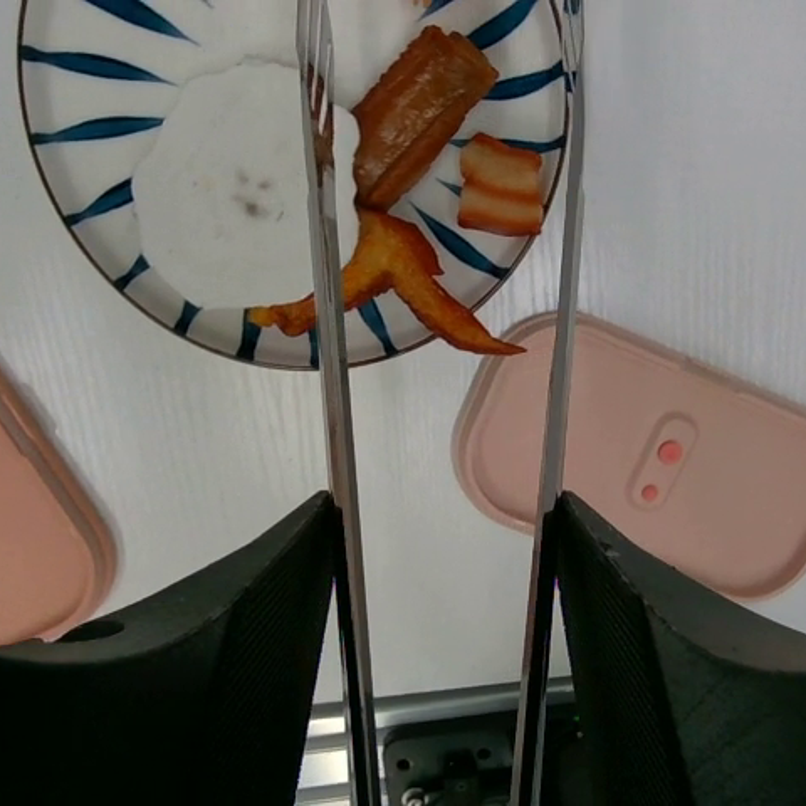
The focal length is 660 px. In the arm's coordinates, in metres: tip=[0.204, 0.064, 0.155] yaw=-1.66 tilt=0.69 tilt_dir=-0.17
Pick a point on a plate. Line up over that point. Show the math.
Plate: pixel (106, 66)
Going straight down, the gripper lands at: (422, 392)
Gap right in the picture ≈ -0.121 m
Gap up in the picture ≈ 0.128 m
Picture right, in the arm's axes = (cos(yaw), sin(yaw)) = (cos(-1.66), sin(-1.66)) = (-0.089, -0.996)
Picture up, in the arm's axes = (-sin(yaw), cos(yaw)) = (0.996, -0.089)
Move = gap right * picture right + gap up * picture up = -0.121 * (-0.089, -0.996) + 0.128 * (0.996, -0.089) = (0.138, 0.109) m
Goal = tip + move = (0.204, 0.064) + (0.138, 0.109) = (0.342, 0.173) m
Length of the move = sqrt(0.138^2 + 0.109^2) = 0.176 m
Already lined up (within 0.02 m)? 0.176 >= 0.02, so no
